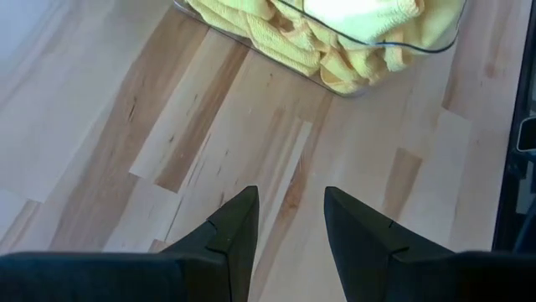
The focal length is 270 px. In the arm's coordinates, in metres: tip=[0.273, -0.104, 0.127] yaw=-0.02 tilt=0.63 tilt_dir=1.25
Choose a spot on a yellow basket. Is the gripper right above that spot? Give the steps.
Yellow basket: at (335, 50)
Going straight down, the gripper lands at: (249, 213)
Error right in the picture ≈ 0.058 m
Error up in the picture ≈ 0.126 m
Picture right, in the arm's axes = (cos(yaw), sin(yaw)) = (cos(-0.02), sin(-0.02)) = (1.000, -0.020)
Picture up, in the arm's axes = (-sin(yaw), cos(yaw)) = (0.020, 1.000)
Move = error right × picture right + error up × picture up = 0.058 × (1.000, -0.020) + 0.126 × (0.020, 1.000) = (0.061, 0.125) m
Target = tip + move = (0.273, -0.104) + (0.061, 0.125) = (0.334, 0.021) m
Length of the move = √(0.061² + 0.125²) = 0.139 m
Lined up (within 0.02 m)? 0.139 ≥ 0.02, so no
